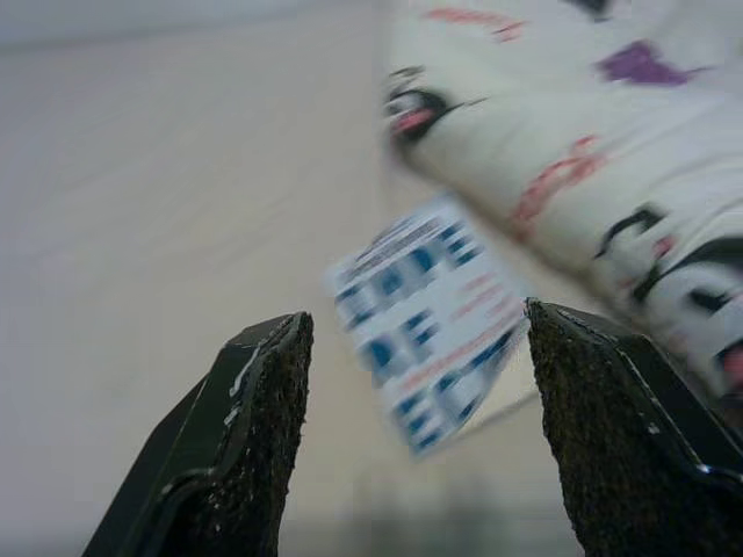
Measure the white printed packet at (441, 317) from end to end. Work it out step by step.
Real span ~ 13.7 cm
Endpoints: (366, 366), (510, 274)
Apparent span = sqrt((510 - 366)**2 + (366 - 274)**2) = 171 px
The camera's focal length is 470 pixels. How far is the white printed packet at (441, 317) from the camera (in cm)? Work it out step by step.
Depth = focal length * real span / apparent span = 470 * 13.7 / 171 = 37.7 cm
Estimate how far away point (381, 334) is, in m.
0.388
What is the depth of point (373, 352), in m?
0.382
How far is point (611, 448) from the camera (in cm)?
7.1
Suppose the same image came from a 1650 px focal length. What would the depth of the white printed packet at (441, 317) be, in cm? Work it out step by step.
Depth = focal length * real span / apparent span = 1650 * 13.7 / 171 = 132.2 cm
